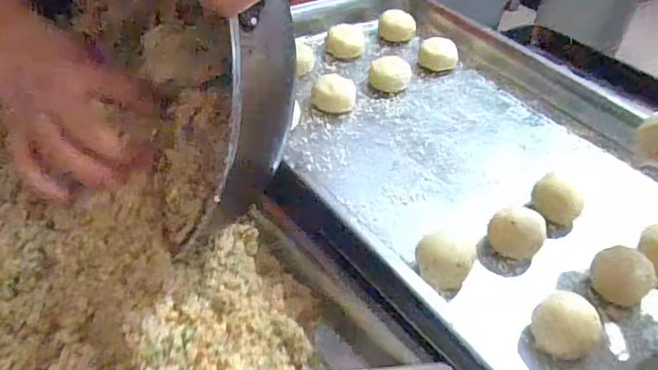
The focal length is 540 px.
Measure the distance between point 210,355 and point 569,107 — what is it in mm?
506

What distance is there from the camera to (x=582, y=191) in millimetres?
540

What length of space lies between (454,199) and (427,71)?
244 mm

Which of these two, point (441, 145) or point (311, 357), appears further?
point (441, 145)

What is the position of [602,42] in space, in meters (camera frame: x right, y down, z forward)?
(1.273, -0.661, 2.534)

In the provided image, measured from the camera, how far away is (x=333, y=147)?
58.3cm

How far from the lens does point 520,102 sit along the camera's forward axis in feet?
2.168

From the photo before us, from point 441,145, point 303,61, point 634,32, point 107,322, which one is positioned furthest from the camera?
point 634,32

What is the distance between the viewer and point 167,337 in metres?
0.357

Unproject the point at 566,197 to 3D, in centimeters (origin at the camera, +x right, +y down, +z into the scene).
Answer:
(21.8, 1.1, 50.1)

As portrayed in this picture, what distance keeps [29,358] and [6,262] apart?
8.4 cm

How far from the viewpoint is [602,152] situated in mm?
583

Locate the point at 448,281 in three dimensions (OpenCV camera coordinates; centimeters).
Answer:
(9.5, 7.6, 43.3)

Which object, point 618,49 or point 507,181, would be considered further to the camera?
point 618,49

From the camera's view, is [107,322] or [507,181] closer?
[107,322]

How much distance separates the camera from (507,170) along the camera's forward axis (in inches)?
22.62

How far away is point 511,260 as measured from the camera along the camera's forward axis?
1.527 feet

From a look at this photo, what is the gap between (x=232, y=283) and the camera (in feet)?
1.370

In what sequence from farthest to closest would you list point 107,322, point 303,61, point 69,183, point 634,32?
point 634,32 → point 303,61 → point 69,183 → point 107,322

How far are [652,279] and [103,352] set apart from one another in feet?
1.358

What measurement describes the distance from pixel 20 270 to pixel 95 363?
0.100m

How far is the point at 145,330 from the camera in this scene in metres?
0.341

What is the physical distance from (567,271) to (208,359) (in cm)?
31.7
